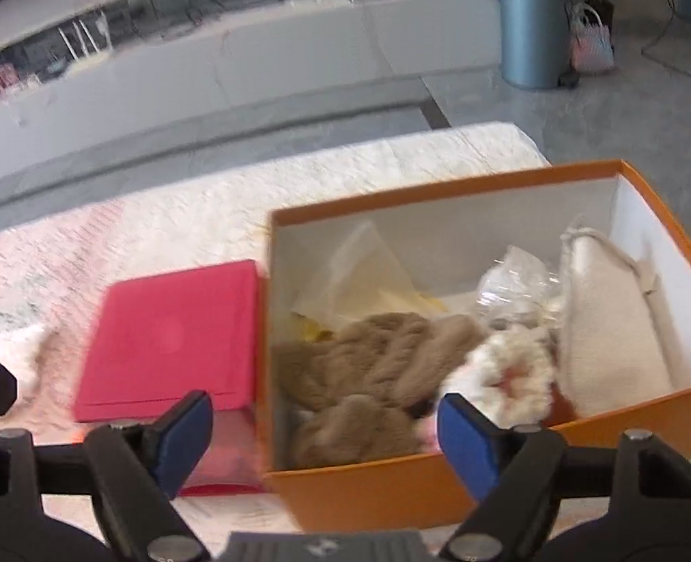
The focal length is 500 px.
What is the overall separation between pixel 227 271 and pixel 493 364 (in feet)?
0.595

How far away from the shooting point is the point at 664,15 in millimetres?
1812

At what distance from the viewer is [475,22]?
1598mm

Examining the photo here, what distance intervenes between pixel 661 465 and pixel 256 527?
1.020 feet

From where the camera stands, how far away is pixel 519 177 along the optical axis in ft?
1.243

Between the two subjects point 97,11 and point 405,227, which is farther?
point 97,11

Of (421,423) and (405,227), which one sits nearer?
(421,423)

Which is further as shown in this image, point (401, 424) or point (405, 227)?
point (405, 227)

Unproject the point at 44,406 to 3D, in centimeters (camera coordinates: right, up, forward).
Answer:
(-28.5, -12.0, 41.9)

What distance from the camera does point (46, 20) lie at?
159.1 centimetres

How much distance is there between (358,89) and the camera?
171.7 cm

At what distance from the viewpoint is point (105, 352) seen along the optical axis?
30.0 centimetres

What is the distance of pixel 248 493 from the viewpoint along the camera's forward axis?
0.344 m

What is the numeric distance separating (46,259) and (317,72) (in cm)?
134.0

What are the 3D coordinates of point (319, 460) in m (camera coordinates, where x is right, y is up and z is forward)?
(-0.013, -0.095, 0.260)

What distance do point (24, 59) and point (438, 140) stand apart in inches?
76.16

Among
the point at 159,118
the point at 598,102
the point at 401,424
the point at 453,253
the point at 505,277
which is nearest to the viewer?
the point at 401,424

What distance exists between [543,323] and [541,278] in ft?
0.134

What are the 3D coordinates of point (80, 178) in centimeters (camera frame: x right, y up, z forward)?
(-93.8, 36.5, 162.9)

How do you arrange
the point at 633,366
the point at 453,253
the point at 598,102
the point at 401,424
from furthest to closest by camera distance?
the point at 598,102 > the point at 453,253 > the point at 633,366 > the point at 401,424

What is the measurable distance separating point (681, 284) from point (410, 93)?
4.832 feet

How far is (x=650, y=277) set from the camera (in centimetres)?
36.5

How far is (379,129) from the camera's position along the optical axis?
1511mm
